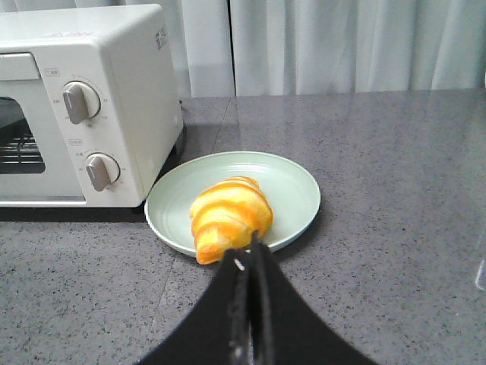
The side-to-side move that centers the gripper on the plate at <292, 182> is 58 millimeters to the right.
Only counting the approach direction, the plate at <292, 182> is forward of the fingertip plane by 328 millimeters.
Measured sideways from the fingers, the position of the bread at <227, 214> is 17 millimeters to the left.
Along the tool axis, the bread at <227, 214> sits beyond the tool tip by 208 millimeters.
